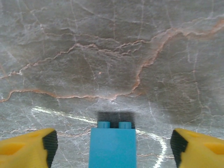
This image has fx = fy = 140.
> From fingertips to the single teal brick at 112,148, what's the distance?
0.4 in
